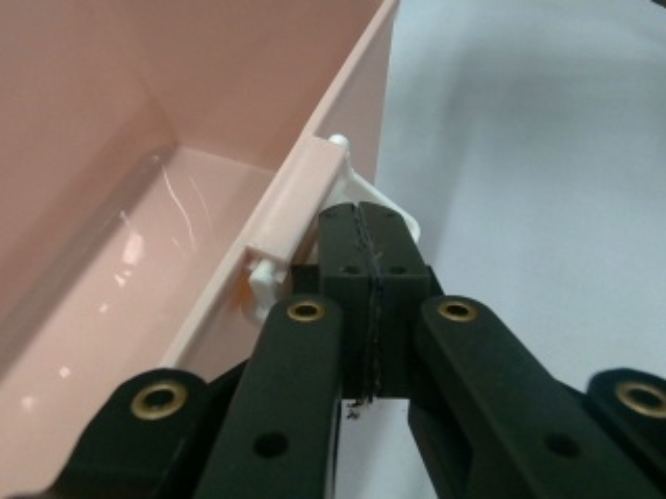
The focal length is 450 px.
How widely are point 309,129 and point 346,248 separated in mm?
30

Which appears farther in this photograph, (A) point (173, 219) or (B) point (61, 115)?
(A) point (173, 219)

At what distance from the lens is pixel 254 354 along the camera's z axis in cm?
6.4

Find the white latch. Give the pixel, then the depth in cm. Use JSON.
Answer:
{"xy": [354, 192], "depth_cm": 10.4}

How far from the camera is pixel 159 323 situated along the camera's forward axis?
8.45 inches

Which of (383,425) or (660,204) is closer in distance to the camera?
(383,425)

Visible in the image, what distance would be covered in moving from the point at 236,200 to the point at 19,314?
121 mm

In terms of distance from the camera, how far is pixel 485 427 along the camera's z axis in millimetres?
54

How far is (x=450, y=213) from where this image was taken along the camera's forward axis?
24.8cm

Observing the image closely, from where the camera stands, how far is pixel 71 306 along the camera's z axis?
0.718ft

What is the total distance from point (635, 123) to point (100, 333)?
33.0 cm

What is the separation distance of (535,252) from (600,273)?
0.104 feet

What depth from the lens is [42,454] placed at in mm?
182

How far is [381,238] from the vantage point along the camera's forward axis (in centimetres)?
9.6

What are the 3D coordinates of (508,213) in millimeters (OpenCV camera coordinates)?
(96, -20, 247)

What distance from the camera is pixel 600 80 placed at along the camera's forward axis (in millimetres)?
307

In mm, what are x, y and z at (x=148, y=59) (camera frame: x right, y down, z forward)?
(-95, -98, 230)
